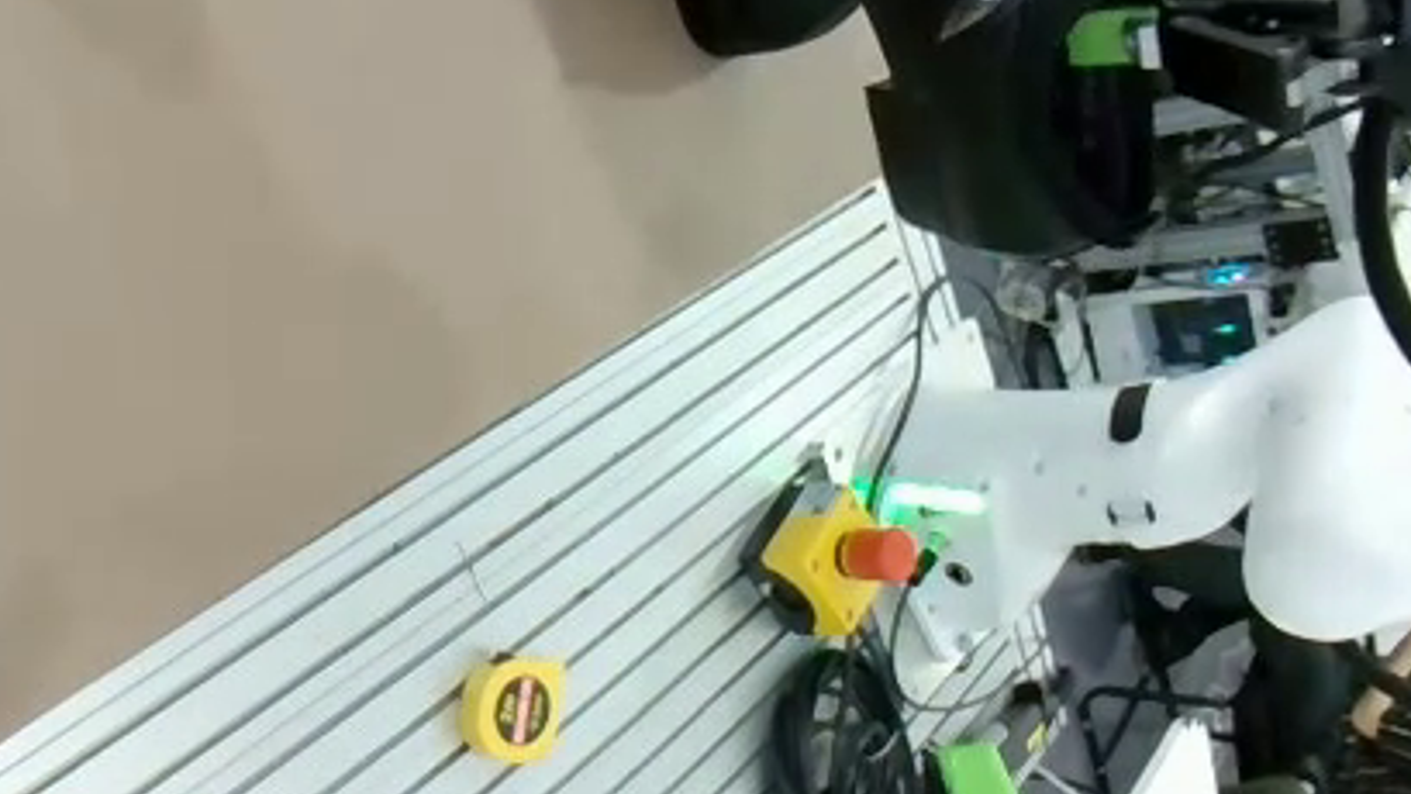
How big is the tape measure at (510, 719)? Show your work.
Physical span ~ 6.0 cm
Edges: (510, 657), (510, 764)
Span in the image = 764 - 657 = 107 px
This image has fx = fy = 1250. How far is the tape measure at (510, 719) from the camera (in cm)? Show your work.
Depth = focal length * physical span / span in the image = 1250 * 6.0 / 107 = 70.1 cm
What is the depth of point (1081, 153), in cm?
41.7
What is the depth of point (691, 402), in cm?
81.1
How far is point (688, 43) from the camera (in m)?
0.616
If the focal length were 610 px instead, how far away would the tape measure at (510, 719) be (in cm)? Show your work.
Depth = focal length * physical span / span in the image = 610 * 6.0 / 107 = 34.2 cm
